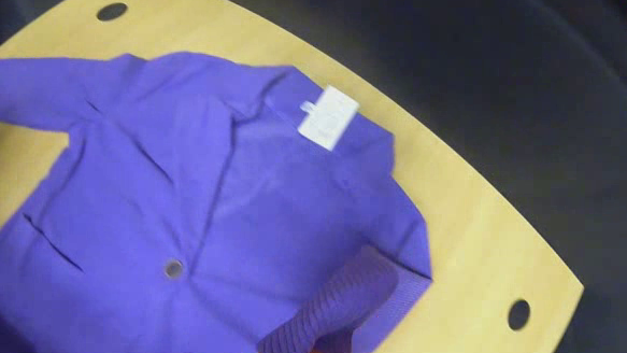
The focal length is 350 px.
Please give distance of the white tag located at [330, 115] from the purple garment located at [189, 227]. It's about 24.5 centimeters.
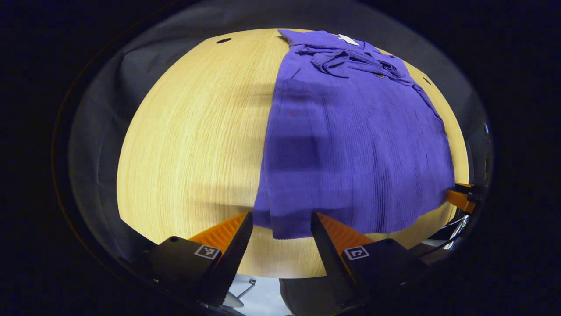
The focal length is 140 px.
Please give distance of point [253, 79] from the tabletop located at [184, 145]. It's about 16.4 centimeters.
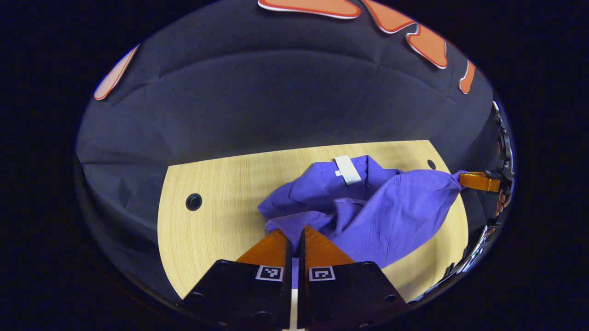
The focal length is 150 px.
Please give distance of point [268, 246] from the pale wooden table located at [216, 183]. It's about 30.8 centimeters.
